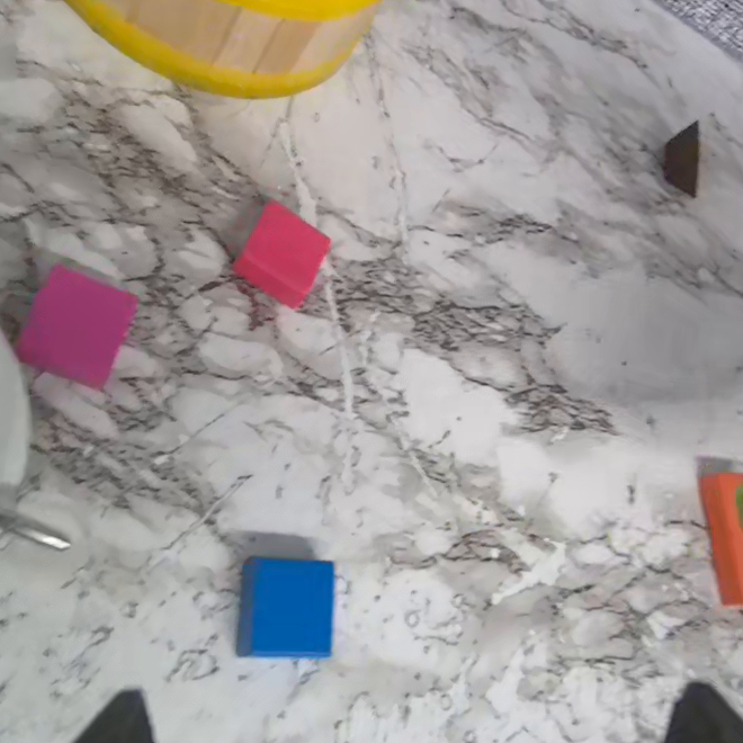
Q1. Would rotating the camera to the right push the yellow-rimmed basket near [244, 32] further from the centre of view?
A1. yes

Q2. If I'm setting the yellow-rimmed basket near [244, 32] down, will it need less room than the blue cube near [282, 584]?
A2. no

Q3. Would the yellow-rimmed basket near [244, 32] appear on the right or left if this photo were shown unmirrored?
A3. left

